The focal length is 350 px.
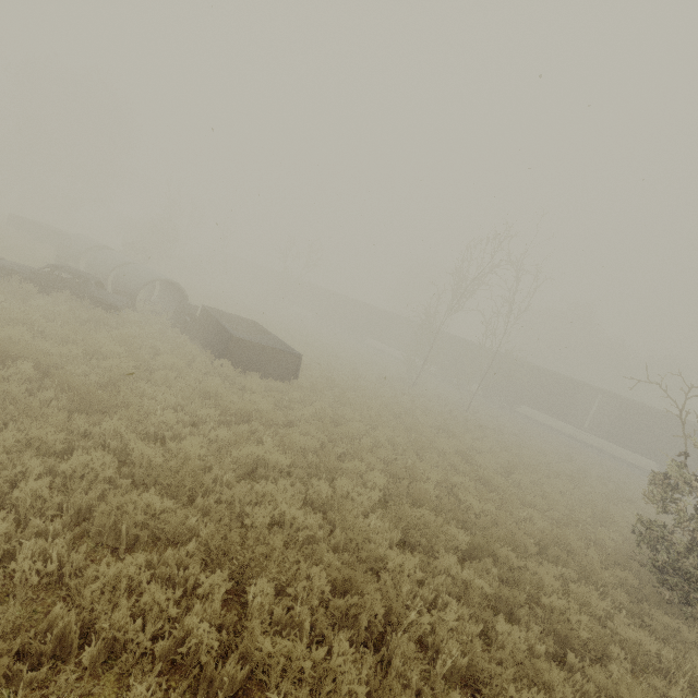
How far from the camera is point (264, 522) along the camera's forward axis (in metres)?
5.27

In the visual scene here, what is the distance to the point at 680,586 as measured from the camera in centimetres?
741

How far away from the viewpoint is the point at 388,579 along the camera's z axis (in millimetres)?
5121

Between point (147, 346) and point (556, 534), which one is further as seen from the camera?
point (147, 346)

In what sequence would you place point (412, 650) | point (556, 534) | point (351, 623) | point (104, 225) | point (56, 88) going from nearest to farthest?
point (412, 650) < point (351, 623) < point (556, 534) < point (56, 88) < point (104, 225)

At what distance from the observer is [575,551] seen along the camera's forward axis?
332 inches

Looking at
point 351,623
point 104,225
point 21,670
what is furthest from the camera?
point 104,225

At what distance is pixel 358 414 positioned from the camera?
12.1 meters

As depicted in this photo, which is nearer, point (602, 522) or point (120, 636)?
point (120, 636)

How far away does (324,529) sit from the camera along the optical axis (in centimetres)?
578

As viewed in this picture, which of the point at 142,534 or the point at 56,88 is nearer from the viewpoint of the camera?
the point at 142,534

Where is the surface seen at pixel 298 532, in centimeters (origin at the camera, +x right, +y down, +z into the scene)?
(-79, 285, 542)

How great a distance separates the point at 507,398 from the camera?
3322 centimetres

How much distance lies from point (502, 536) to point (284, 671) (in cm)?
542

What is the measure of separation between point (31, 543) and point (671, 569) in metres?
11.3

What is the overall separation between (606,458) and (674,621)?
24491 millimetres

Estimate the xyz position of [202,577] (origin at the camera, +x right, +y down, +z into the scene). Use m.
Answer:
(-1.65, 2.57, 3.93)

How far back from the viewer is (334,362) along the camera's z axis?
69.8ft
